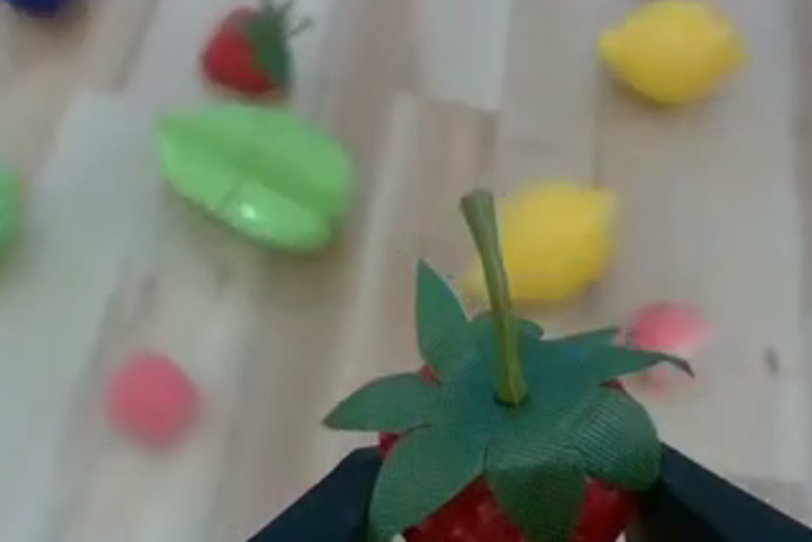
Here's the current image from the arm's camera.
Prompt: Which side of centre would the lemon @ (672, 49) appear on in a copy of this photo wrongly mirrored left-to-right once, left or right?
Response: left

Prompt: From the viewpoint of someone looking back toward the camera, is the lemon @ (672, 49) on their left or right?
Response: left

